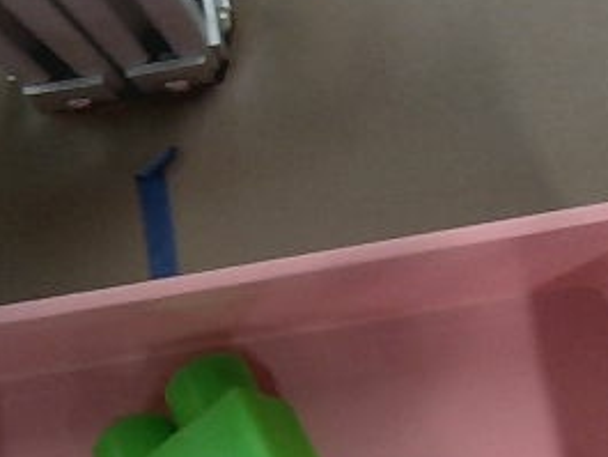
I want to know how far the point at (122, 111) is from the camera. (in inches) approximately 14.5 in
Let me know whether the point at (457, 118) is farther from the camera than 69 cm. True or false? false
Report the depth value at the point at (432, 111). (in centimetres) approximately 35.7 cm
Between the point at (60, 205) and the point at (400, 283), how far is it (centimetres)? approximately 13.5 cm
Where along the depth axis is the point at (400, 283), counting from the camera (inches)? approximately 11.4 in
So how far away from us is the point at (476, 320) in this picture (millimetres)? approximately 344 mm
